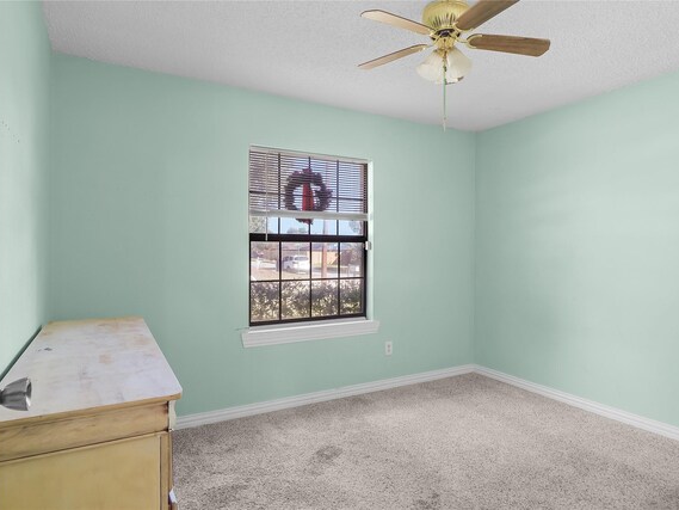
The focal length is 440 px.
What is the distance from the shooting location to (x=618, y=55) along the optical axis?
2605 millimetres

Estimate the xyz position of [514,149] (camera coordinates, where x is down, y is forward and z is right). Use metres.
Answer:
(-0.97, 3.99, 1.63)

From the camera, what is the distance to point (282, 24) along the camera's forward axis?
2320mm

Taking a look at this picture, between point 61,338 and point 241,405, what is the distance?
57.9 inches

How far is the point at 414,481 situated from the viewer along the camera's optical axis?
2.30 m

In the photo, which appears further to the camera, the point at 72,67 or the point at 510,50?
the point at 72,67

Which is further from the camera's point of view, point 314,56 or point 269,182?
point 269,182

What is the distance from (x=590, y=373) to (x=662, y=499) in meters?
1.32

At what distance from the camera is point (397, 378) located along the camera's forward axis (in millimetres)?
3953

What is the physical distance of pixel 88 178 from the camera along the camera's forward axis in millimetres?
2778

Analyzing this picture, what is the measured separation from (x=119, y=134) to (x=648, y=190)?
3601 millimetres

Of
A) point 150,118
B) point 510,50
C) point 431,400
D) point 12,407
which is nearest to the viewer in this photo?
point 12,407

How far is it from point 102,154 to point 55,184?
322 millimetres

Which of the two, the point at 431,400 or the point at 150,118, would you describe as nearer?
the point at 150,118

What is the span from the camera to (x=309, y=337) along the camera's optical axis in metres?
3.52

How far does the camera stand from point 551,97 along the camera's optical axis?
3.35m

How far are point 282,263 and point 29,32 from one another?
2.08 metres

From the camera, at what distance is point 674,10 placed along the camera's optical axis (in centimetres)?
210

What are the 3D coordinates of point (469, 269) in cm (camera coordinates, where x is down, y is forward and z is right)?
(15, 439, 132)

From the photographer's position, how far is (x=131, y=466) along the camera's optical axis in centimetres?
127

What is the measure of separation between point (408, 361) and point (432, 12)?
293 centimetres

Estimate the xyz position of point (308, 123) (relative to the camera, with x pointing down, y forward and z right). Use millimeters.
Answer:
(-1051, 3502, -246)

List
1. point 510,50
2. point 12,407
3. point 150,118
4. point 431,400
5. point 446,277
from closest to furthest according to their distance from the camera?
point 12,407, point 510,50, point 150,118, point 431,400, point 446,277
